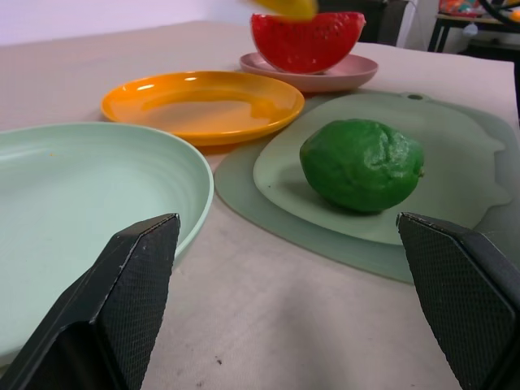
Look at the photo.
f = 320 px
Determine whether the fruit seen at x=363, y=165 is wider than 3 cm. Yes.
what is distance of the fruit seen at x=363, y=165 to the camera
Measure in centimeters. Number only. 16.3
